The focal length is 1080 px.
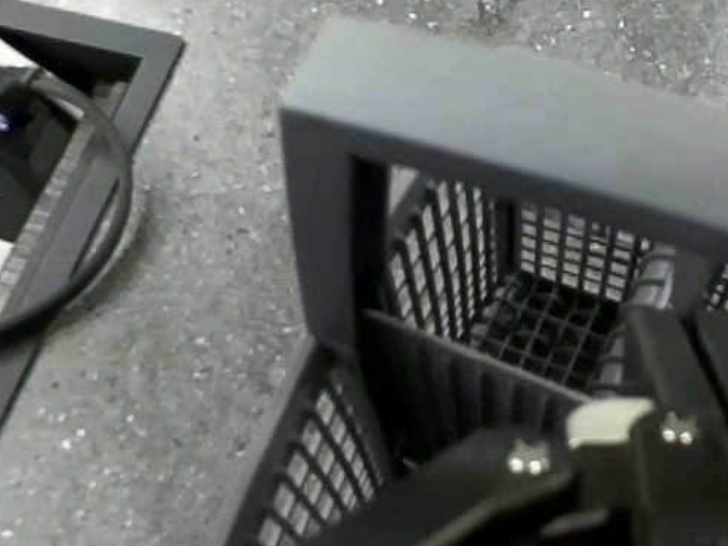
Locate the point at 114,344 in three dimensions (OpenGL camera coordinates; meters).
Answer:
(-0.081, -0.023, -0.366)

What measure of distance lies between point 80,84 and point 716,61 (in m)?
0.241

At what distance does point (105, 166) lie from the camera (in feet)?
1.304

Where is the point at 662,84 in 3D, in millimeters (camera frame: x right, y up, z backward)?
(109, 69, -387)

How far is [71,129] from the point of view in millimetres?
409

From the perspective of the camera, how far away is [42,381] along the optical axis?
36.3cm

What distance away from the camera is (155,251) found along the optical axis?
38.0cm

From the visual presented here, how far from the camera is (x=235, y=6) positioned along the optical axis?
424 mm

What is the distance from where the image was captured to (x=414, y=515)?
11.0 cm

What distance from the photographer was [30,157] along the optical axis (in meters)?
0.406

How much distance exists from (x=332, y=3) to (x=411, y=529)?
1.111 ft

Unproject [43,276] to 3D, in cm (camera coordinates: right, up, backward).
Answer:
(-10.7, -0.1, -38.0)

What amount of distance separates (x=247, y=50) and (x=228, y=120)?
0.103 ft

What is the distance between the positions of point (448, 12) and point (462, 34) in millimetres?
12

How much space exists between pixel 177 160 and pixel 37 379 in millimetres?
90

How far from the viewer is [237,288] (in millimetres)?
370

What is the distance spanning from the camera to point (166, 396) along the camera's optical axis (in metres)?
0.356
